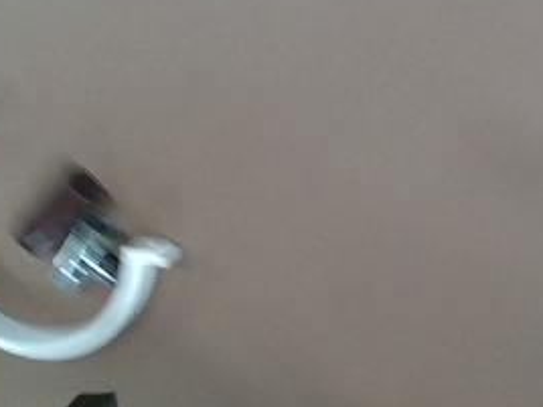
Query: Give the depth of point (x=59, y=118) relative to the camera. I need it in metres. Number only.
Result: 0.563
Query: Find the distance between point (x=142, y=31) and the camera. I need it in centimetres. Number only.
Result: 53.0
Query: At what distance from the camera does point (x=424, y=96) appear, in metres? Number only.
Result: 0.492
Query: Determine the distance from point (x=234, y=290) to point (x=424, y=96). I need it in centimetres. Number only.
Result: 19.3
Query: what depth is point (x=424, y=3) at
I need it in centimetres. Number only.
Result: 47.5
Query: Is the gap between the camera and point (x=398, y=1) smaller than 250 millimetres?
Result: No.
